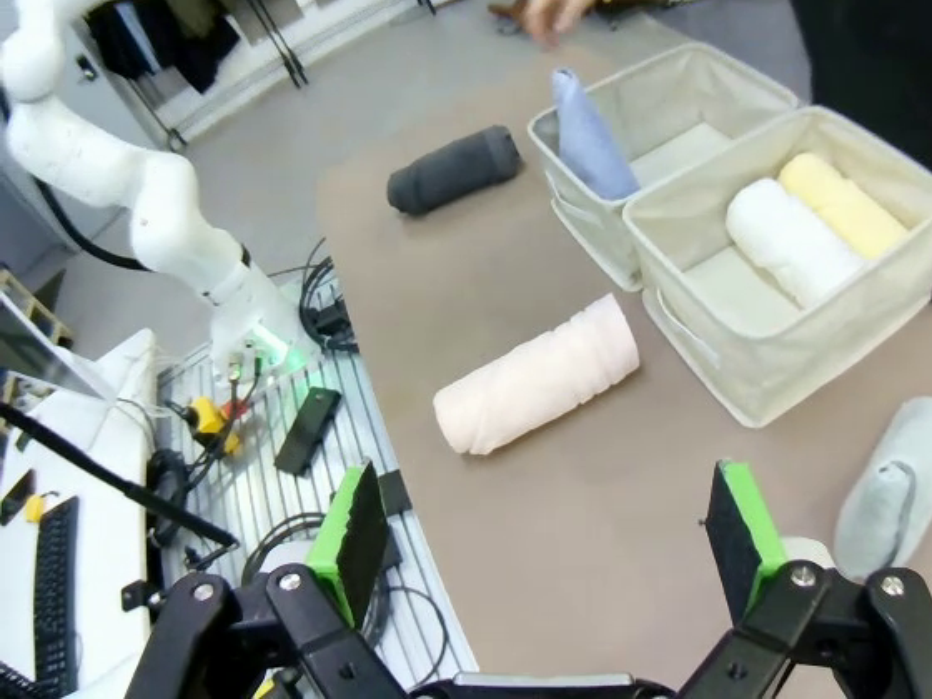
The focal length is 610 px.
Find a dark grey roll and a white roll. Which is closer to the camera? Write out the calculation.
Dark grey roll: at (483, 158), depth: about 87.4 cm
White roll: at (550, 375), depth: about 59.2 cm
Depths: 59.2 < 87.4
Answer: white roll
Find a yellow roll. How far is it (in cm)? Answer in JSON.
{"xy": [837, 200], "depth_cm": 60.2}
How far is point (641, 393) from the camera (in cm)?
62.4
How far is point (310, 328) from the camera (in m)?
1.016
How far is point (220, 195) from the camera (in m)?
3.126
